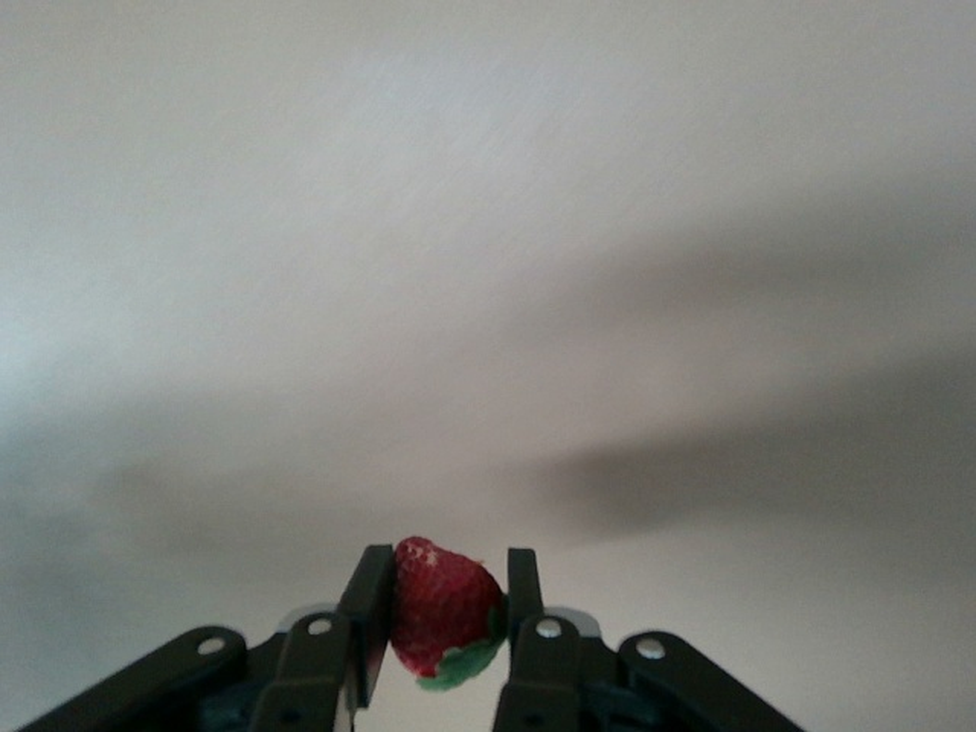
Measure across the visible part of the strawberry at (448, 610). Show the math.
Physical size ≈ 3.2 cm
Opposite edges: (444, 687), (452, 552)
Size in pixels = √((452 - 444)² + (687 - 552)²) = 135 px
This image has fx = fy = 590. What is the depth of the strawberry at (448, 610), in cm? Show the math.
Distance from the camera = focal length × physical size / size in pixels = 590 × 3.2 / 135 = 14.0 cm
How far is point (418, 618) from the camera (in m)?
0.143
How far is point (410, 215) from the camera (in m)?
0.223
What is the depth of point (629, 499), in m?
0.233
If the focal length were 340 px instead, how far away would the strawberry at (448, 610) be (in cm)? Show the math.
Distance from the camera = focal length × physical size / size in pixels = 340 × 3.2 / 135 = 8.1 cm
